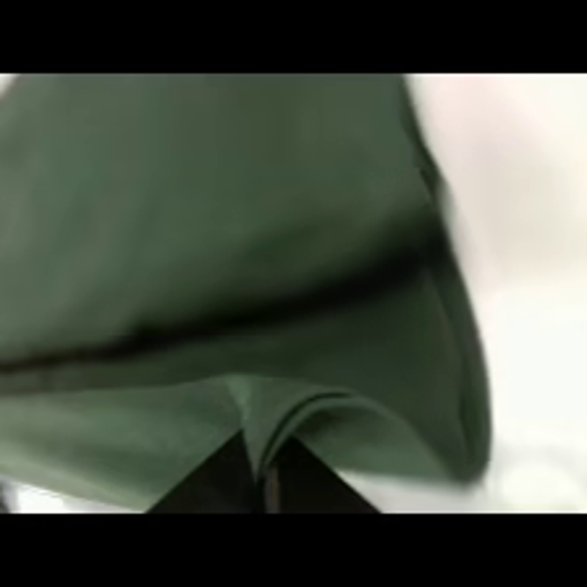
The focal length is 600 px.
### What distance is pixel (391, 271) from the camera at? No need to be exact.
Approx. 22 cm

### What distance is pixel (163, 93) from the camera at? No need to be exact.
Approx. 27 cm

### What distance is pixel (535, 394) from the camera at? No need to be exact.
Approx. 20 cm

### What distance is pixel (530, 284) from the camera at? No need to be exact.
Approx. 19 cm

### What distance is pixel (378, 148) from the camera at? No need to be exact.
Approx. 21 cm

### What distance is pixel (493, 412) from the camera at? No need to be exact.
Approx. 21 cm

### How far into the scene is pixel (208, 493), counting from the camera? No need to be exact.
Approx. 14 cm

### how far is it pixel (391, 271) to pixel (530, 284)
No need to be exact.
Approx. 5 cm

